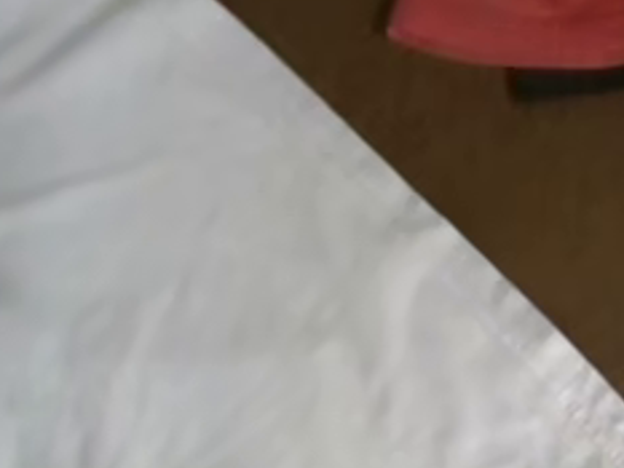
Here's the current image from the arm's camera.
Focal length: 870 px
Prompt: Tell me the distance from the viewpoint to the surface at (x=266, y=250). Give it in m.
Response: 0.364 m.

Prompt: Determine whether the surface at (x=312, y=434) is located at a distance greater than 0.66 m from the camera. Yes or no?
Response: No.

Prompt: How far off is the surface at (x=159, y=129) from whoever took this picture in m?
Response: 0.380 m.

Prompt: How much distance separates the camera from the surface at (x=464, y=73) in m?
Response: 0.353 m.

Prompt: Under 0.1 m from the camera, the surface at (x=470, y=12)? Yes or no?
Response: No.

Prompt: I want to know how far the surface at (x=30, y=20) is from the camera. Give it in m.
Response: 0.397 m.

